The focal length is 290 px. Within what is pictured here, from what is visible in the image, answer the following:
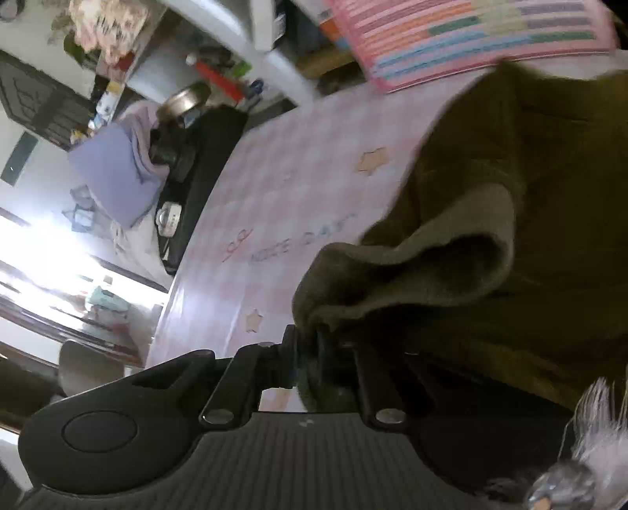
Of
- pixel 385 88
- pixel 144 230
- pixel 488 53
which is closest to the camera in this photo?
pixel 488 53

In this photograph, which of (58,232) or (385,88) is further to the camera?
(58,232)

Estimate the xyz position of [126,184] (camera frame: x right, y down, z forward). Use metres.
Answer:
(-0.365, -0.159, 0.512)

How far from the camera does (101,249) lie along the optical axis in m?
2.091

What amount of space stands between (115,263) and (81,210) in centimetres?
56.8

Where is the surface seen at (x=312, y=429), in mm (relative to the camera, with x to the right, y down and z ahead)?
(2, 34, 53)

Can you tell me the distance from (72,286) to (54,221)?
0.824 m

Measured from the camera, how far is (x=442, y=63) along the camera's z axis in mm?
236

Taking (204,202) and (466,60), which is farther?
(204,202)

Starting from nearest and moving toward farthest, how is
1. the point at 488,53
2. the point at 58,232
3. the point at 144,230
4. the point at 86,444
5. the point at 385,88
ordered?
the point at 86,444 < the point at 488,53 < the point at 385,88 < the point at 144,230 < the point at 58,232

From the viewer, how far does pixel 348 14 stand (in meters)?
0.248

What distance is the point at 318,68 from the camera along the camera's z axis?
0.368 metres

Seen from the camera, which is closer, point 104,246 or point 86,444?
point 86,444

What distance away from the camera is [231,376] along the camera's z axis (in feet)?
0.240

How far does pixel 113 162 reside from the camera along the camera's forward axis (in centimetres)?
49.4

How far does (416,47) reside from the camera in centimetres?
23.9

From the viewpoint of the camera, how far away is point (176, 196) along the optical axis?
54.3cm

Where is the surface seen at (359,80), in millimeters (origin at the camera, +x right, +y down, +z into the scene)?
(87, -279, 384)

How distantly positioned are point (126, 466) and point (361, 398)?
5.4cm

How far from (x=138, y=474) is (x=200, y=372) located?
0.131ft

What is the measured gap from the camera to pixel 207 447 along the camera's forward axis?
0.045m

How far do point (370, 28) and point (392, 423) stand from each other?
36.2 cm

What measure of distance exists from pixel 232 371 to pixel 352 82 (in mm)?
457
